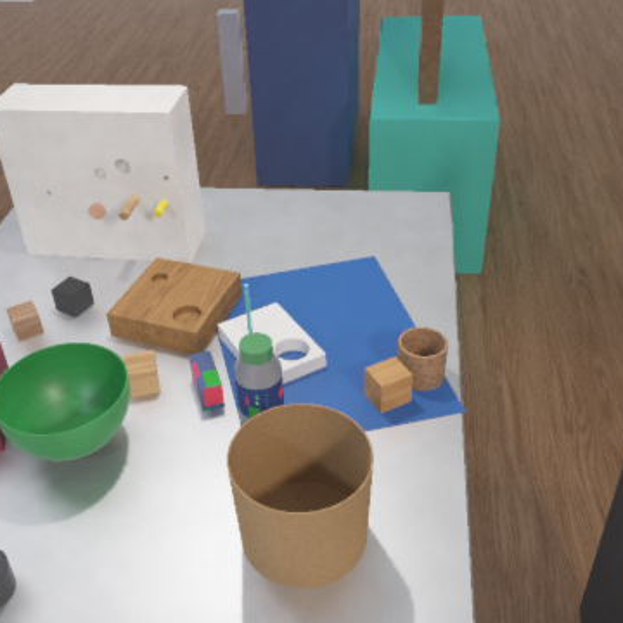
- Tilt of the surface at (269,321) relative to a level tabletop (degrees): 0
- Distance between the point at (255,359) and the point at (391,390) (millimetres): 135
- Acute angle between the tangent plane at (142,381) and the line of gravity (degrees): 1
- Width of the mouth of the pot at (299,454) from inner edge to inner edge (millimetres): 106
